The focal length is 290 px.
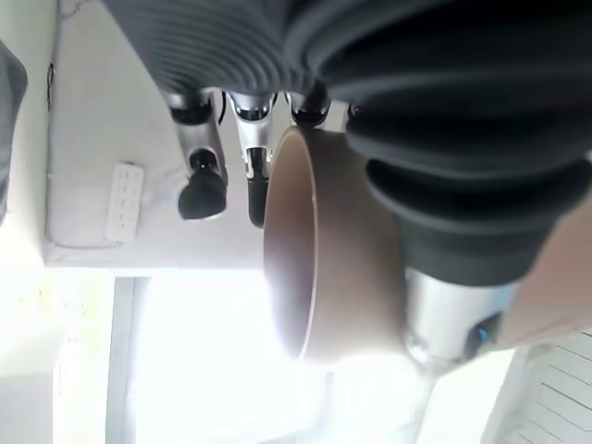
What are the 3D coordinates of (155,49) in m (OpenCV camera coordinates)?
(-0.039, -0.051, 0.077)

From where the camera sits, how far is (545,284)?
0.312 ft

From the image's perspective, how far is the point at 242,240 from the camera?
0.997 meters

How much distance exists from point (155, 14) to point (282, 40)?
0.029 m

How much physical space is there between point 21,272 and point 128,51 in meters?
0.584

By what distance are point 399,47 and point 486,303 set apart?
58mm

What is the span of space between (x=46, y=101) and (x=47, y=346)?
550mm

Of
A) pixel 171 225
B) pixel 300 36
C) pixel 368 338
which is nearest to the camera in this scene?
pixel 300 36

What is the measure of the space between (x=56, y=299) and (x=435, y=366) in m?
0.992

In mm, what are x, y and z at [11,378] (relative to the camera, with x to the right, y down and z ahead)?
(-517, 254, 505)

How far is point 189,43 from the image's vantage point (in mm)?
71

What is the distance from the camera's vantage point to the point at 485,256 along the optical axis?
0.058 m

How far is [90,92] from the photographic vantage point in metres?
0.715

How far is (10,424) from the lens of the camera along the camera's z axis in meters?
0.517

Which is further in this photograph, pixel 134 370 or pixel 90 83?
pixel 134 370

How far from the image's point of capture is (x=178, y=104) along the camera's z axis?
0.102 metres

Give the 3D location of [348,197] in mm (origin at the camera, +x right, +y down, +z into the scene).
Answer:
(14, -12, 86)

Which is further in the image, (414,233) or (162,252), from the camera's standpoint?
(162,252)

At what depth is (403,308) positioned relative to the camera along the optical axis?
86 millimetres

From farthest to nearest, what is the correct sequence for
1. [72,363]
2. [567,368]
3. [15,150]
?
1. [567,368]
2. [72,363]
3. [15,150]

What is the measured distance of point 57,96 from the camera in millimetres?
686

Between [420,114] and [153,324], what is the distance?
1.468 metres

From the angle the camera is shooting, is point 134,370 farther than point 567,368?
No
